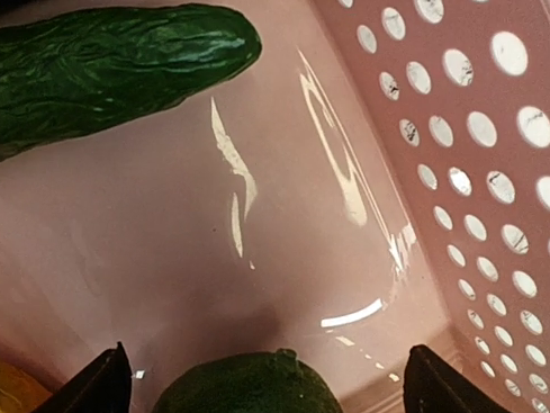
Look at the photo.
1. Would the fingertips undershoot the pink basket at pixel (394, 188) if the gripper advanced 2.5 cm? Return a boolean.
true
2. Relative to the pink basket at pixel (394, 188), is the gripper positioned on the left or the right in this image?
left
